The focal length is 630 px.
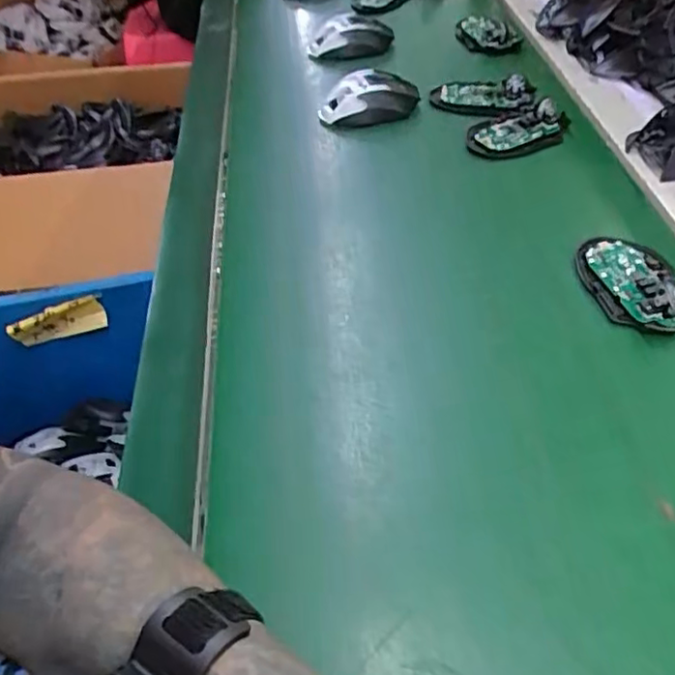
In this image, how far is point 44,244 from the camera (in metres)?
1.00

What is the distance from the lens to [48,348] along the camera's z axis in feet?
2.82

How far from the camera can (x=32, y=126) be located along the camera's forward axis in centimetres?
115.1

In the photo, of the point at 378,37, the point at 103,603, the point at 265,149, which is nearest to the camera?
the point at 103,603

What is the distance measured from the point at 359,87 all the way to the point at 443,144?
12.1cm

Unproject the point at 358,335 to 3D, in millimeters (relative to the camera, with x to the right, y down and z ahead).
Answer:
(16, -2, 492)

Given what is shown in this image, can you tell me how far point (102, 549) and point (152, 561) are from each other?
0.02 m

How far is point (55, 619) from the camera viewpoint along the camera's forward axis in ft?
0.93

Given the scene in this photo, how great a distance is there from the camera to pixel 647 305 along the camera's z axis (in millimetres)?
479

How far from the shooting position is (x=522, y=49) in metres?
0.83

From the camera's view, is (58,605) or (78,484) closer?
(58,605)

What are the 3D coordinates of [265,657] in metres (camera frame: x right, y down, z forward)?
(-0.030, 0.134, 0.264)

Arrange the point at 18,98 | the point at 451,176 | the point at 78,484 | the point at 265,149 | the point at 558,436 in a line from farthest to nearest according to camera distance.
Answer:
the point at 18,98
the point at 265,149
the point at 451,176
the point at 558,436
the point at 78,484

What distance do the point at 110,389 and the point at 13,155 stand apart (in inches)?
21.06

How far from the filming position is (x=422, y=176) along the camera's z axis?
68.9 centimetres

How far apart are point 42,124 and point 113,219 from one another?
364 millimetres

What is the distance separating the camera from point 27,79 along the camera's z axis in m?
1.16

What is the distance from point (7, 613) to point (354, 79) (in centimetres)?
61.9

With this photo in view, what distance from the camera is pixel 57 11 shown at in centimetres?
168.1

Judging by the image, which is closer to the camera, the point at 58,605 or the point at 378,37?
the point at 58,605

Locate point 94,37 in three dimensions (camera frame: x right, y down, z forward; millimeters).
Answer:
(-670, -827, 1732)

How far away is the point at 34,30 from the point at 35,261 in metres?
1.04

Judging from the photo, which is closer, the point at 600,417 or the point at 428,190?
the point at 600,417
